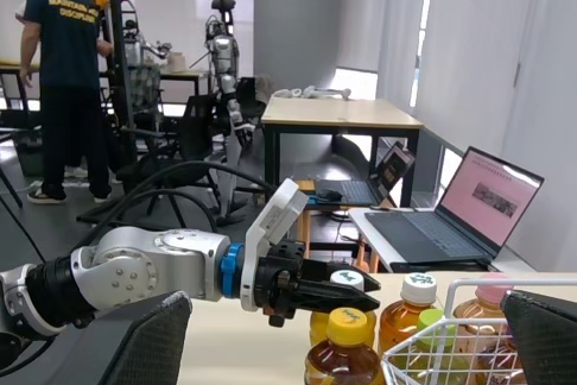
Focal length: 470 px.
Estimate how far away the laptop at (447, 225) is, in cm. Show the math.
Real size ≈ 35.7 cm
Edge pixels: (402, 255), (530, 172)
Size in the image = √((530 - 402)² + (255 - 172)²) = 153 px
Distance = focal length · real size / size in the image = 470 · 35.7 / 153 = 109.7 cm
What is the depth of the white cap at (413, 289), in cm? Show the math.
Real size ≈ 2.9 cm
Edge pixels: (401, 289), (436, 289)
Size in the image = 436 - 401 = 35 px
Distance = focal length · real size / size in the image = 470 · 2.9 / 35 = 38.9 cm
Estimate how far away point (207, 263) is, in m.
0.385
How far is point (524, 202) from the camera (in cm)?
107.1
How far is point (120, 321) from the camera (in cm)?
7.6
